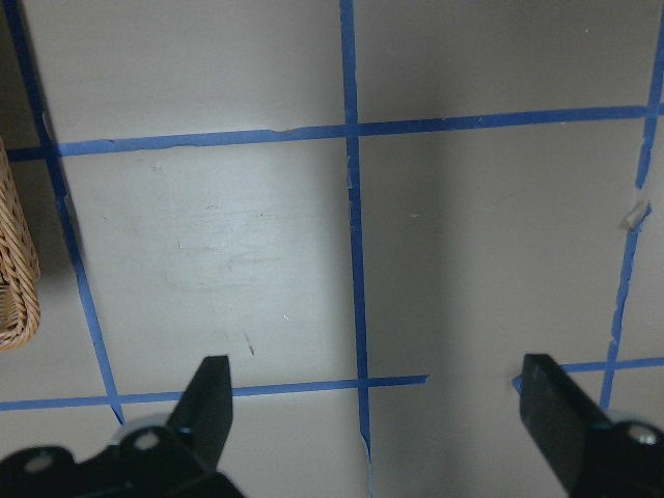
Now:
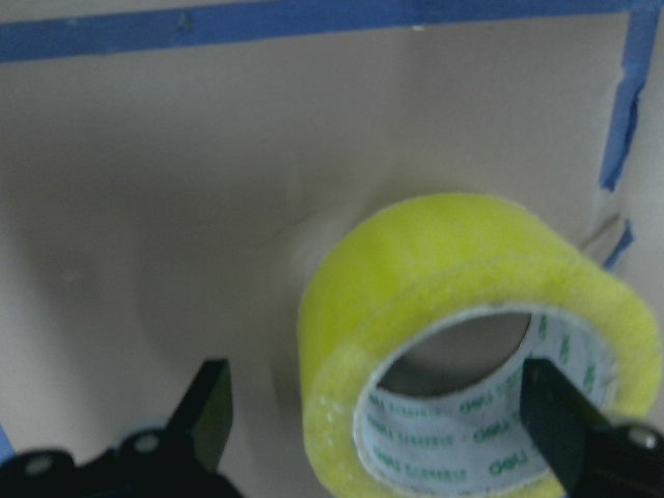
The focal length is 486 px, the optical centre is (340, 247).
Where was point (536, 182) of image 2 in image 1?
[607, 185]
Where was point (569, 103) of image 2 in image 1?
[621, 153]
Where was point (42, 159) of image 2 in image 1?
[415, 168]
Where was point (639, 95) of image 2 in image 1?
[651, 150]
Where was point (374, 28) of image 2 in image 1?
[545, 123]
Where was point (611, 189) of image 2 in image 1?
[640, 190]
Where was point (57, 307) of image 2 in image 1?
[401, 231]
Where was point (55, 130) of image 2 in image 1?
[423, 157]
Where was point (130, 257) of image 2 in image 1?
[435, 210]
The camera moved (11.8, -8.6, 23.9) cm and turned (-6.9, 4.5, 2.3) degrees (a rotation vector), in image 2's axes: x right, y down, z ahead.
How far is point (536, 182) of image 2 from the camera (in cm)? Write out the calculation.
Match in image 1: (607, 185)
Lens distortion: small
Corrected for the turn = (607, 185) rotated by (6.9, -4.5, -2.3) degrees = (561, 118)
Disparity in y = 118 − 182 = -64 px
Pixels from centre = 118 − 247 = -129 px
Depth = (focal length × move down − pixels from centre × move ahead) ÷ disparity = (486 × (-8.6) − (-129) × 23.9) ÷ (-64) = (-4179.6 − (-3083.1)) ÷ (-64) = -1096.5 ÷ (-64) = 17.1 cm
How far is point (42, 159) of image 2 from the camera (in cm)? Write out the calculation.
Match in image 1: (415, 168)
Lens distortion: small
Corrected for the turn = (415, 168) rotated by (6.9, -4.5, -2.3) degrees = (373, 105)
Disparity in x = 373 − 42 = 331 px
Pixels from centre = 373 − 340 = 33 px
Depth = (focal length × move right − pixels from centre × move ahead) ÷ disparity = (486 × 11.8 − 33 × 23.9) ÷ 331 = (5734.8 − 788.7) ÷ 331 = 4946.1 ÷ 331 = 14.9 cm
